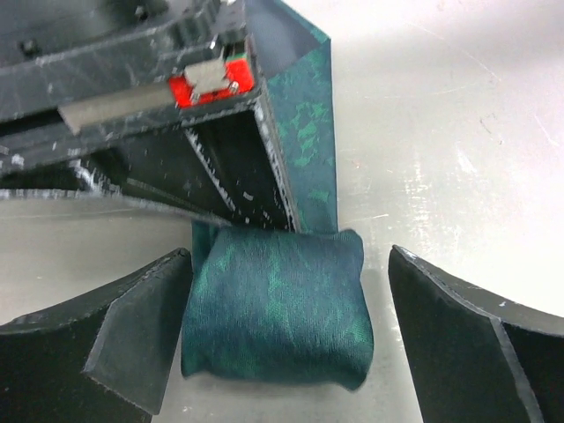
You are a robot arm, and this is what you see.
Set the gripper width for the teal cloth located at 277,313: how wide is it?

64 millimetres

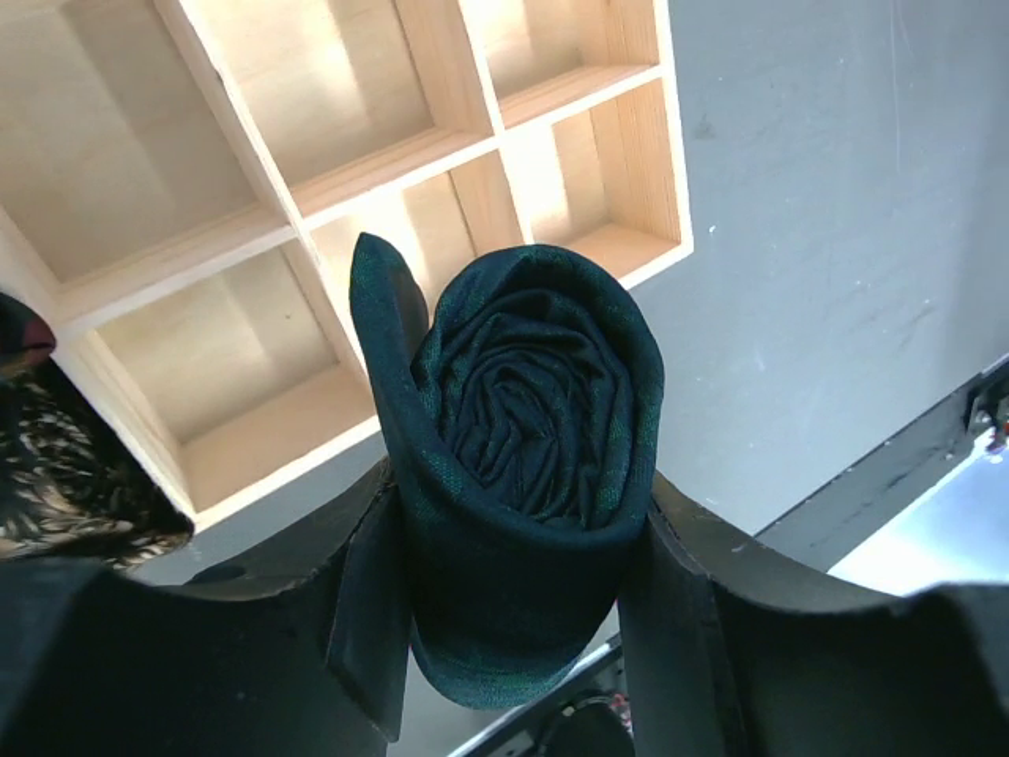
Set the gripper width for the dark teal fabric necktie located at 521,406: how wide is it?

49 millimetres

